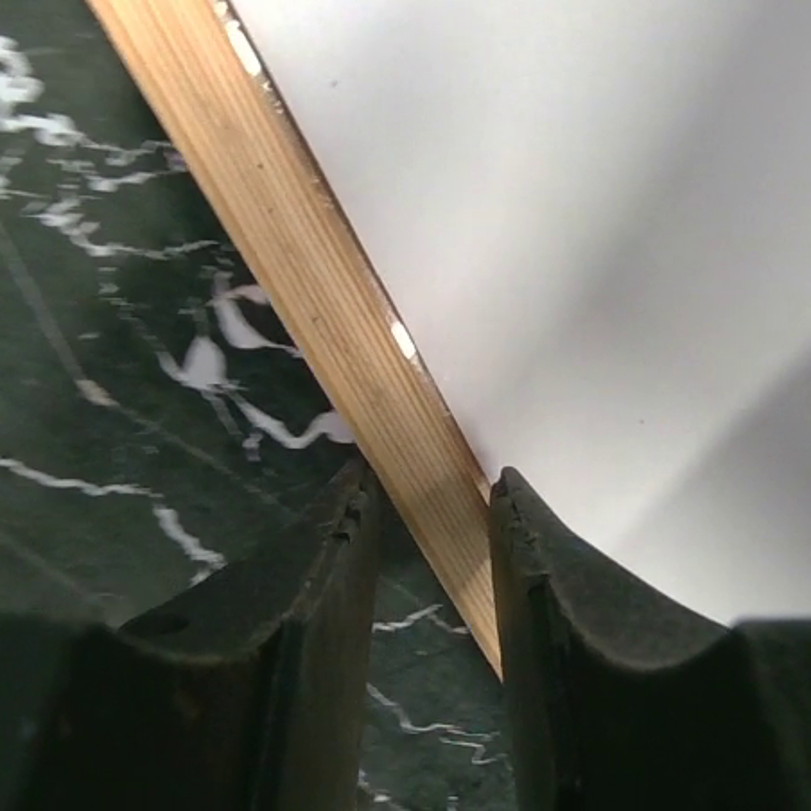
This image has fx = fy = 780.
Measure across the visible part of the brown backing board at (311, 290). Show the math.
Physical size ~ 1.9 cm
Edges: (278, 311), (365, 258)
Size in pixels = sqrt((365 - 278)**2 + (311 - 258)**2) = 102 px
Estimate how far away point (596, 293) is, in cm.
16.4
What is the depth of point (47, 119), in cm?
12.6
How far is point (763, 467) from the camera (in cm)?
18.9
